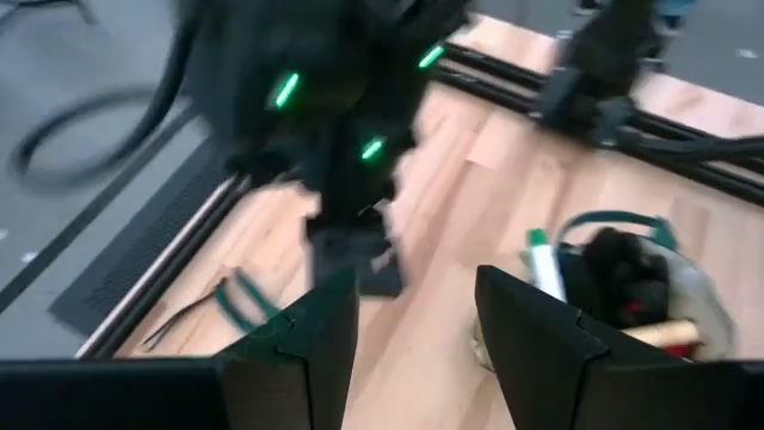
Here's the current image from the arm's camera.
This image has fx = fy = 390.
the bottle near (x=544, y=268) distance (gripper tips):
23 centimeters.
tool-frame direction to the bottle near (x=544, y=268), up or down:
Down.
